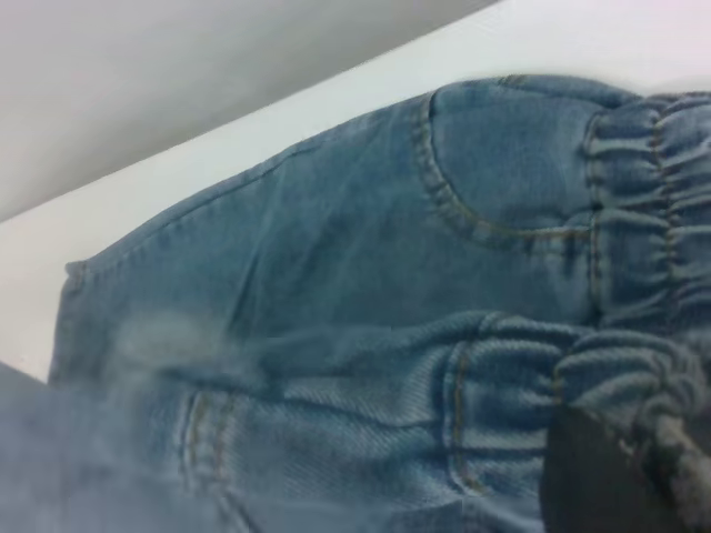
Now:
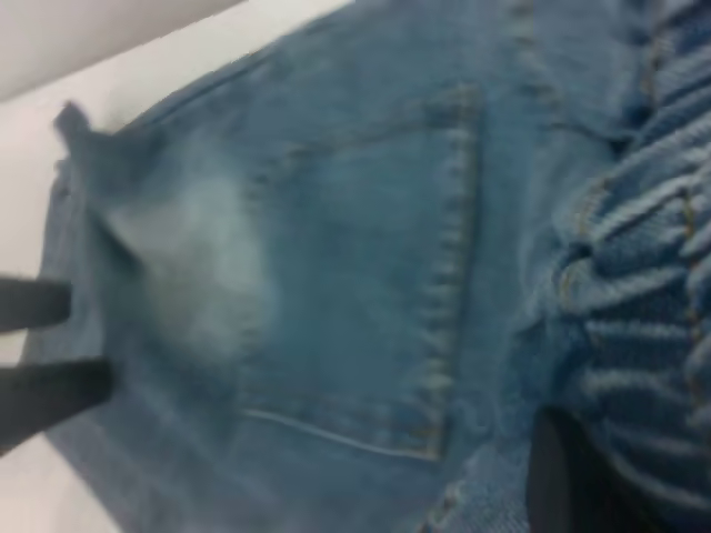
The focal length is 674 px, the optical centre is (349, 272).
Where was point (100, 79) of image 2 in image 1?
[90, 199]
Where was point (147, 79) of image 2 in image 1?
[132, 196]
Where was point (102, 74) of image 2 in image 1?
[92, 195]
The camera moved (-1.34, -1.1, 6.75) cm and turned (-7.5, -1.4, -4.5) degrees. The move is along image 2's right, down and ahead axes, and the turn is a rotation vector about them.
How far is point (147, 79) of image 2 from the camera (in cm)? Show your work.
In image 1: (132, 196)
Lens distortion: small
With the camera's turn undone = (132, 196) rotated by (7.5, 1.4, 4.5) degrees = (155, 89)
Shift in y = 89 - 79 = 10 px
Pixels from centre = 89 - 272 = -183 px
Depth = (focal length * move down - pixels from centre * move ahead) / shift = (674 * (-1.1) - (-183) * 6.75) / 10 = (-741.4 - (-1235.25)) / 10 = 493.85 / 10 = 49.4 cm
